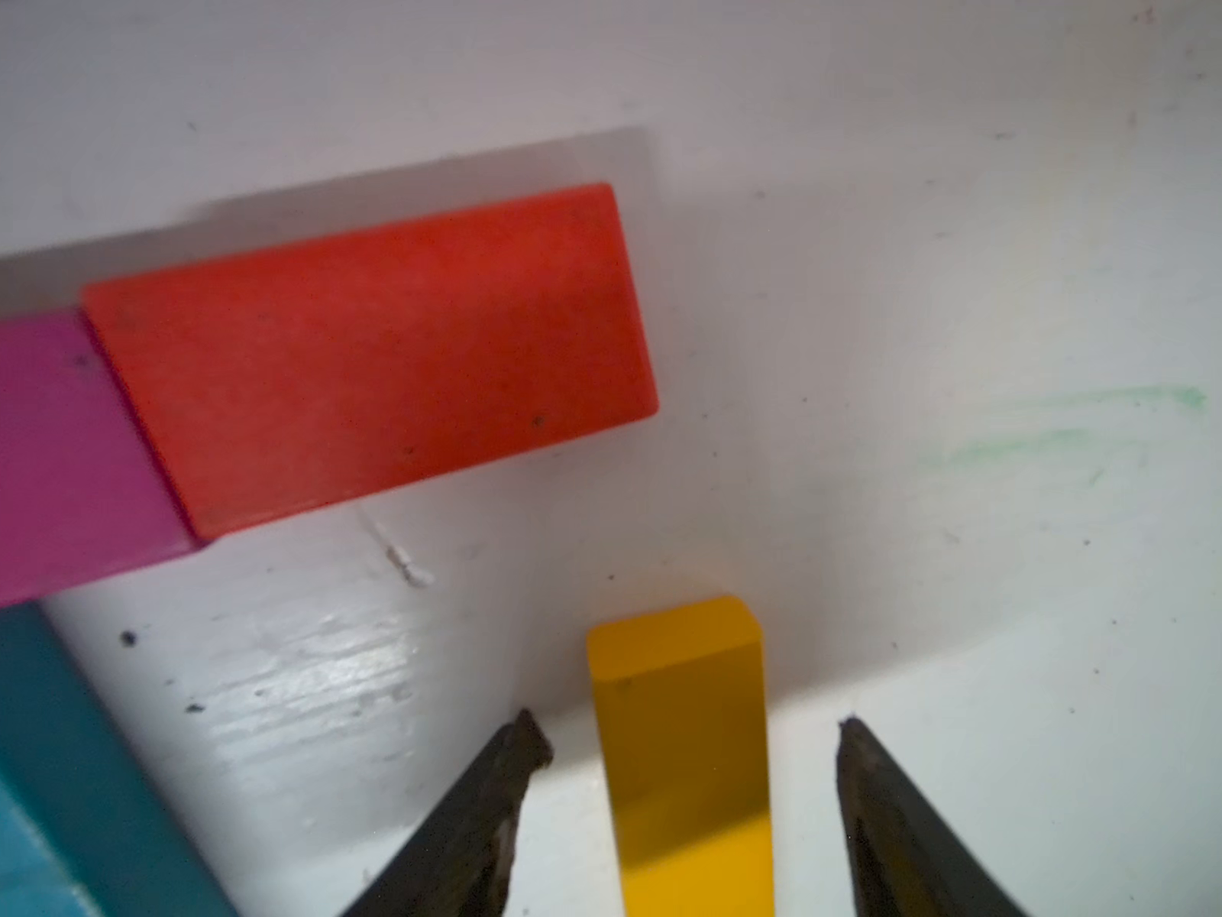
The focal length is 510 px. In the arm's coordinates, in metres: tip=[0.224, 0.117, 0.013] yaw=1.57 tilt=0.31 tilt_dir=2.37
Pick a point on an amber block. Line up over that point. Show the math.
Amber block: pixel (681, 755)
Spot straight below the gripper: (673, 748)
Offset right in the picture ≈ -0.002 m
Offset up in the picture ≈ 0.009 m
Picture right, in the arm's axes = (cos(yaw), sin(yaw)) = (cos(1.57), sin(1.57)) = (0.001, 1.000)
Picture up, in the arm's axes = (-sin(yaw), cos(yaw)) = (-1.000, 0.001)
Move = offset right * picture right + offset up * picture up = -0.002 * (0.001, 1.000) + 0.009 * (-1.000, 0.001) = (-0.009, -0.002) m
Goal = tip + move = (0.224, 0.117) + (-0.009, -0.002) = (0.215, 0.115) m
Distance to move = sqrt((-0.009)^2 + (-0.002)^2) = 0.009 m
Lined up before the move (within 0.02 m)? 0.009 < 0.02, so yes
